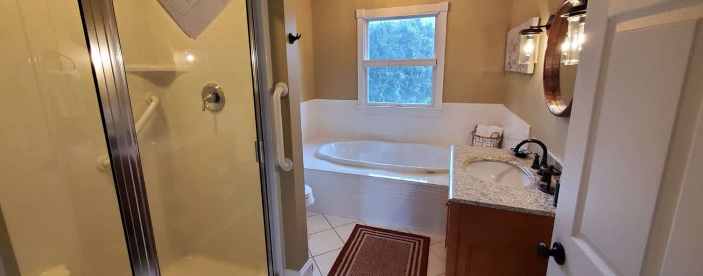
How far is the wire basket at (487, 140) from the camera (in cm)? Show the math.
Edge pixels: (472, 137), (501, 140)
Actual span: about 28.5 cm
Span in the image = sqrt((501 - 472)^2 + (140 - 137)^2) = 29 px
Focal length: about 300 px
Distance = focal length * actual span / span in the image = 300 * 28.5 / 29 = 294.8 cm
